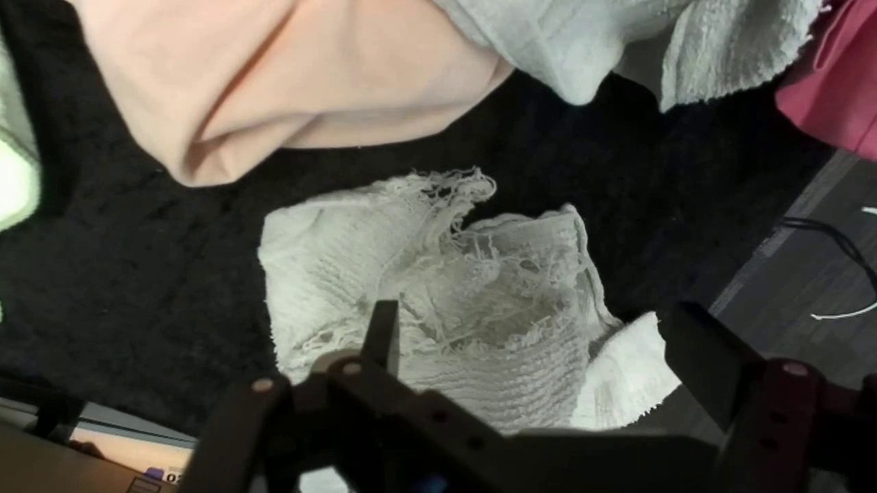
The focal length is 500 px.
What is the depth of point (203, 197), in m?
0.253
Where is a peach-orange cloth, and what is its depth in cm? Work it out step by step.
Position in the image: (242, 77)
Edges: (111, 93), (488, 93)
Size in pixels = 488 - 111 = 377 px
Physical size ~ 13.0 cm
Distance from the camera = focal length * physical size / size in pixels = 500 * 13.0 / 377 = 17.2 cm
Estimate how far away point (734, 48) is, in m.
0.182
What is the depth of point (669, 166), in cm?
27.6
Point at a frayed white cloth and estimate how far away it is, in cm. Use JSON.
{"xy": [495, 286], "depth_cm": 24.0}
